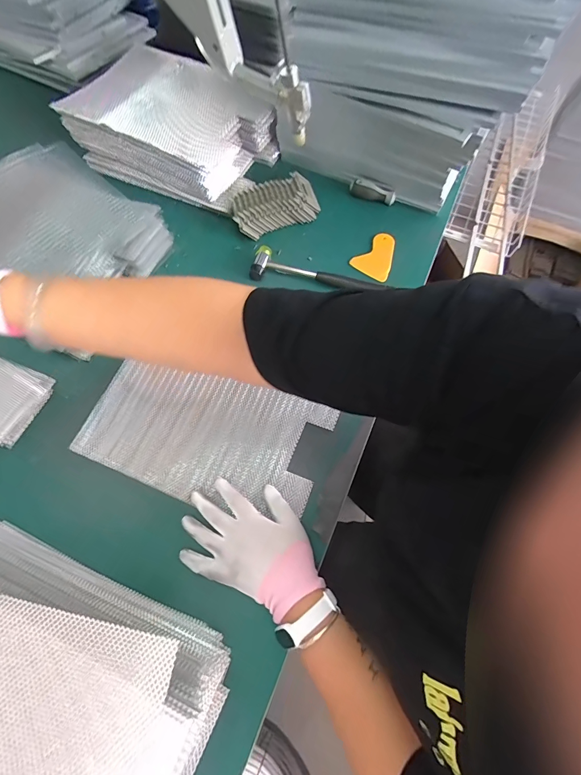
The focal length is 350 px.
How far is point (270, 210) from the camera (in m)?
0.64
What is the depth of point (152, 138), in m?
0.61
